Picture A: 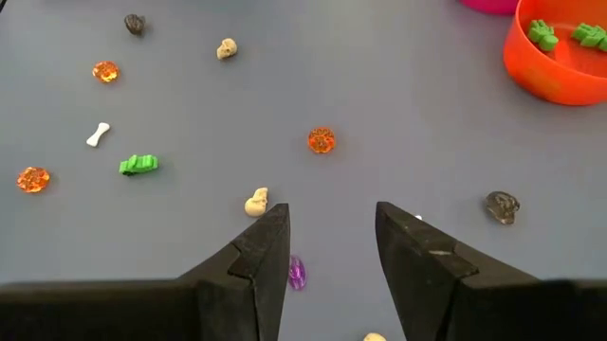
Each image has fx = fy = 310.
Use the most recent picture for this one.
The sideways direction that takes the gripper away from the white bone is right.
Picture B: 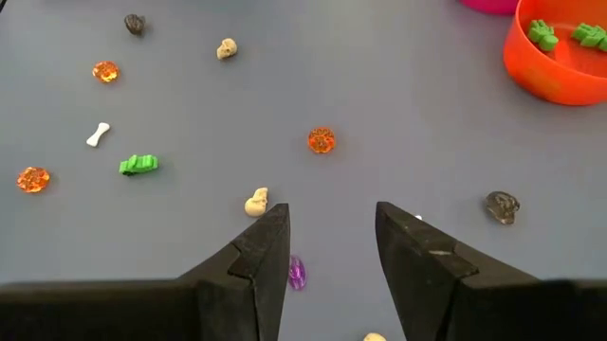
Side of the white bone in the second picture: left.
